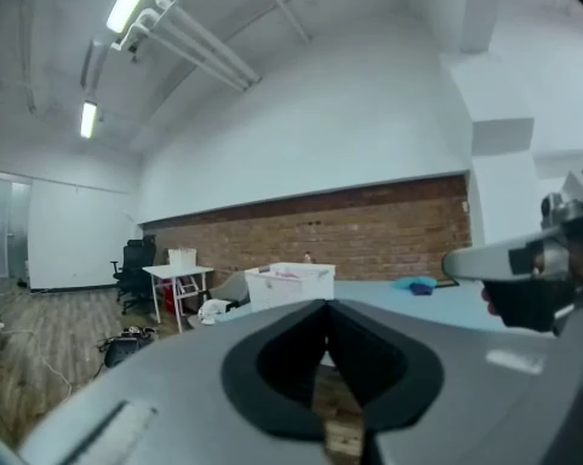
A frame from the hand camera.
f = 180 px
I'm wondering how far the surface at 400,308 is from the basket located at 289,280. Measure in centimetres. -> The estimated distance from the surface at 400,308 to the basket located at 289,280 is 53.1 centimetres.
Which has the lower depth value, the surface at 382,114 or the surface at 229,257? -> Of the surface at 382,114 and the surface at 229,257, the lower depth value goes to the surface at 382,114.
How far back from the lens is the basket located at 289,280? Measure in centimetres. -> The basket located at 289,280 lies at roughly 67.8 centimetres from the camera.
is the surface at 450,124 nearer to camera compared to the surface at 367,81 -> Yes.
Can you tell if the surface at 219,87 is more than 430 centimetres away from the camera? -> No.
Please give distance of the surface at 382,114 from the surface at 367,81. Measure in centimetres. -> The Euclidean distance from the surface at 382,114 to the surface at 367,81 measures 33.4 centimetres.
Depth to the surface at 400,308, please. Measure in centimetres. -> The distance from the camera to the surface at 400,308 is 72.4 centimetres.
What distance separates the surface at 154,182 from the camera? Measure in centimetres. -> Seen from the camera, the surface at 154,182 lies at a depth of 306.4 centimetres.
